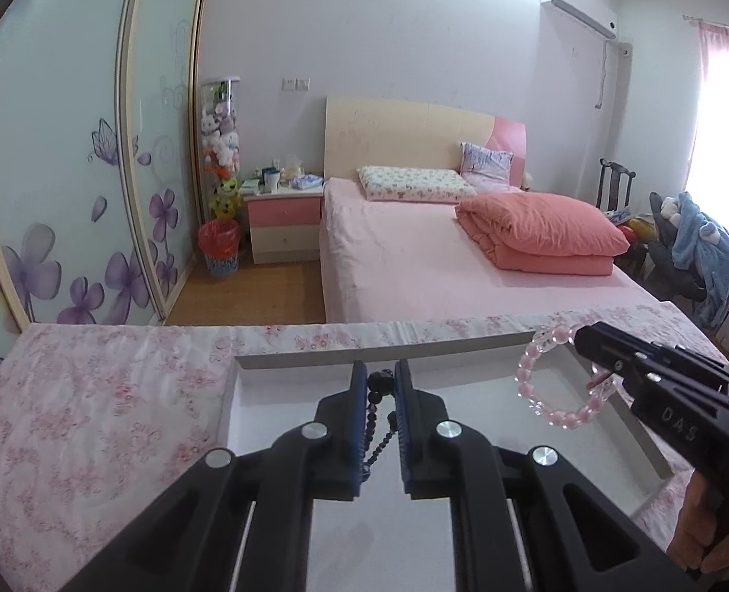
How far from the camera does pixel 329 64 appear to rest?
1555 millimetres

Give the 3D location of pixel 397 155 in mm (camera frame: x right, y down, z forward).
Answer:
(209, -911, 1884)

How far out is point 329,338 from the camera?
30.7 centimetres

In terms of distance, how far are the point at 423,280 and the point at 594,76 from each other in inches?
106.35

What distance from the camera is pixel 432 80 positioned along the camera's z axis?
1690mm

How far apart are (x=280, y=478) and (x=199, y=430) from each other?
198 mm

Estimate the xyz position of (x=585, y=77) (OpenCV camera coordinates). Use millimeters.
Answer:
(1867, -1885, 1678)

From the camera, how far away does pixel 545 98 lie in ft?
5.902

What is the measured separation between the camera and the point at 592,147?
2.066 metres

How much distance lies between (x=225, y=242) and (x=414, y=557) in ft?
5.787

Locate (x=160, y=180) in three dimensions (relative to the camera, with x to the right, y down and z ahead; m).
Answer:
(-1.056, -0.586, 1.283)

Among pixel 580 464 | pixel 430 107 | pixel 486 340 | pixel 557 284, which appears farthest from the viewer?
pixel 430 107

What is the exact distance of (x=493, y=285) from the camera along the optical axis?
1003 millimetres

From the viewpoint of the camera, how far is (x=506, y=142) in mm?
1905

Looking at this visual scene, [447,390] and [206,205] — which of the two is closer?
[447,390]

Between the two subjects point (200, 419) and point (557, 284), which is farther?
point (557, 284)

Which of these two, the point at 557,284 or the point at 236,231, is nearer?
the point at 557,284

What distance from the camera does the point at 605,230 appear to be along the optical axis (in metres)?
1.019

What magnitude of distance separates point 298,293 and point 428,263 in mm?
804

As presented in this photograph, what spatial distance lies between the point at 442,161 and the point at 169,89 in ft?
5.827

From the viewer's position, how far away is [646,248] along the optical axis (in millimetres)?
1487

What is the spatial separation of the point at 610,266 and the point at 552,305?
0.524 meters

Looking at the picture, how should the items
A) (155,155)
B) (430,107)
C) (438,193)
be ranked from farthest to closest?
1. (430,107)
2. (438,193)
3. (155,155)
